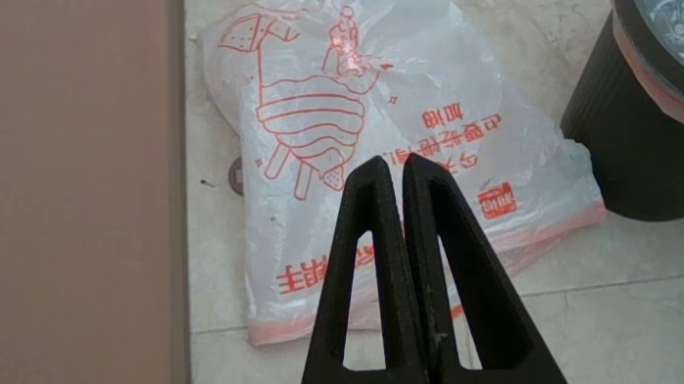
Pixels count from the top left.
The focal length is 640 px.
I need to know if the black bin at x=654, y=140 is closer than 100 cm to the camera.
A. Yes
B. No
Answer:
A.
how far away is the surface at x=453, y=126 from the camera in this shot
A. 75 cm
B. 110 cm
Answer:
A.
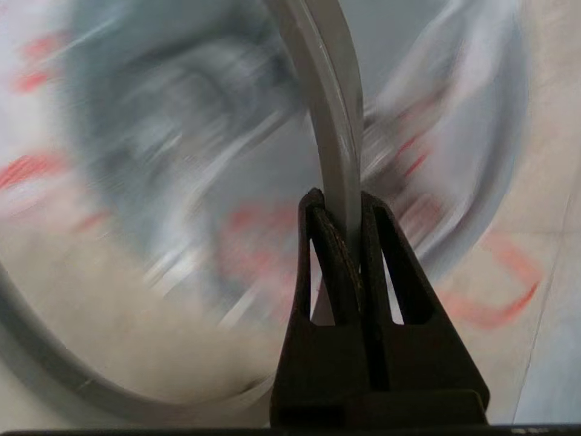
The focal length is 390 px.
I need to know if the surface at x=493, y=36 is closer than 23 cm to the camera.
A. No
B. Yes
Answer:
A.
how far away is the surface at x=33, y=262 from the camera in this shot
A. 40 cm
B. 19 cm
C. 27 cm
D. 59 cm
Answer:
D.
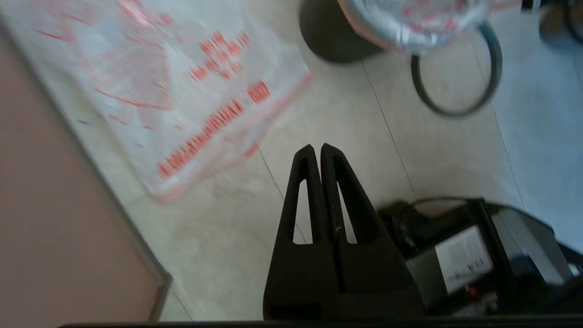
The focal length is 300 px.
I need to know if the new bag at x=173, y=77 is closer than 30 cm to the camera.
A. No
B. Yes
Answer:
A.
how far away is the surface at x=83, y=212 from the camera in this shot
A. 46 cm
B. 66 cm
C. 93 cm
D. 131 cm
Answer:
A.
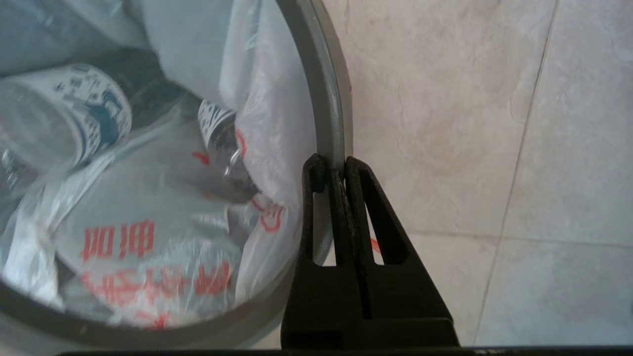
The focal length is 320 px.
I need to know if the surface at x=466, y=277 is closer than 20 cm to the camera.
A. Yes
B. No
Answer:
B.
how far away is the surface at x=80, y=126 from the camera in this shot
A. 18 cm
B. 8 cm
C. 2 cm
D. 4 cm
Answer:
A.
